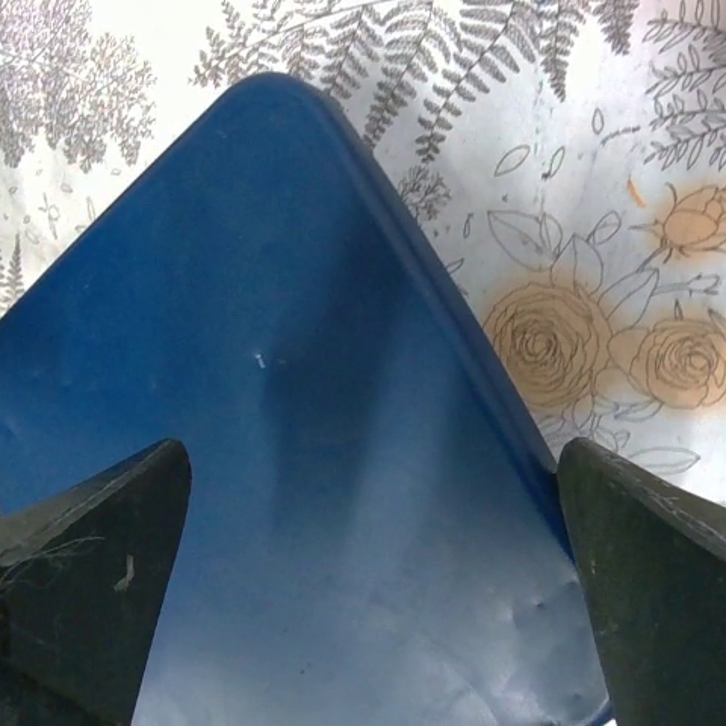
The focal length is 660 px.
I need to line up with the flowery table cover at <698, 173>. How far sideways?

Right by 8.7 centimetres.

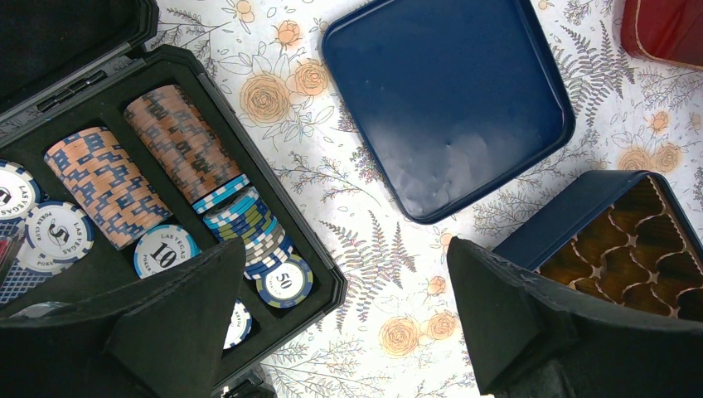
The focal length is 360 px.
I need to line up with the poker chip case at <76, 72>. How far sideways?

Left by 16.5 centimetres.

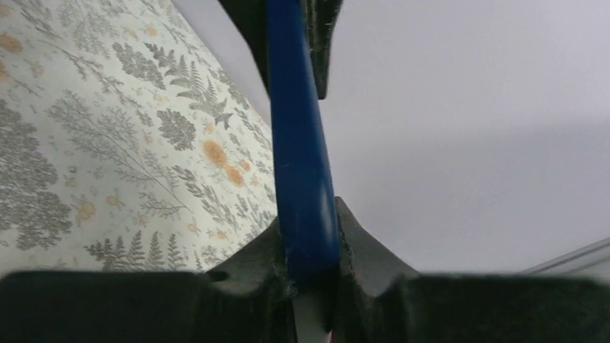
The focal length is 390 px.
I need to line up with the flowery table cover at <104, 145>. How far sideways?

Left by 20.2 centimetres.

